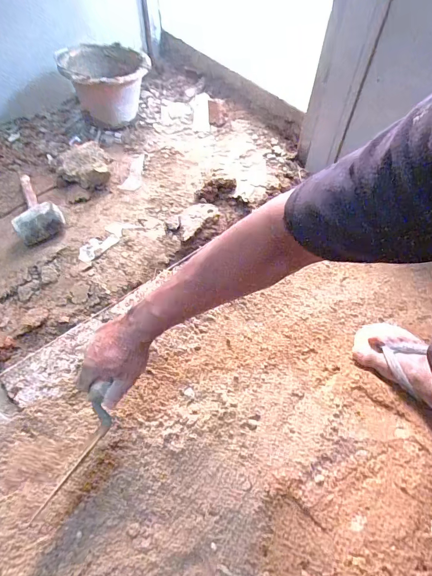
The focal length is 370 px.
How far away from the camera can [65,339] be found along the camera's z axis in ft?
2.23

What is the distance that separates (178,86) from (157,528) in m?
1.30

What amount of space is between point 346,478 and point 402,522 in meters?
0.09

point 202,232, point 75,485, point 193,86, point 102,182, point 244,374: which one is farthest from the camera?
point 193,86

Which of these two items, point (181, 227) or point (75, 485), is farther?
point (181, 227)

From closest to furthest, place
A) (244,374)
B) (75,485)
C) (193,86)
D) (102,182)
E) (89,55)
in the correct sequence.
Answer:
1. (75,485)
2. (244,374)
3. (102,182)
4. (89,55)
5. (193,86)

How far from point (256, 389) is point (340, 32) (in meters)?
0.68

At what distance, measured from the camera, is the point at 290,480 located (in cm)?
55.7

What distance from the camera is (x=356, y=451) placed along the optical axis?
590 mm

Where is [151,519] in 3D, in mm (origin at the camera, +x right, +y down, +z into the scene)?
(-95, 342, 544)

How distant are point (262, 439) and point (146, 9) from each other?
136.2 cm

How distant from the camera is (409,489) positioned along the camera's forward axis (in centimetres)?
55.9

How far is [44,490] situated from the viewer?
55.1cm

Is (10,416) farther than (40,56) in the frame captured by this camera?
No

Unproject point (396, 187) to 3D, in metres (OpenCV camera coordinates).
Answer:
(0.116, -0.064, 0.236)

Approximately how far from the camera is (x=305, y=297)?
753 millimetres

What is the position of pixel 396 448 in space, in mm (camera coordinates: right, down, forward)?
(290, 259, 591)

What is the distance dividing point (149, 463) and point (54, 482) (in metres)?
0.14

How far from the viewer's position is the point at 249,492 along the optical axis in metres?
0.55

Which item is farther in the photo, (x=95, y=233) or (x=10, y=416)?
(x=95, y=233)

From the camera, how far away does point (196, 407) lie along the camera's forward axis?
62.3cm

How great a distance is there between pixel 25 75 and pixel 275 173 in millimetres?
941

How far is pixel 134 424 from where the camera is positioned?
2.016 feet
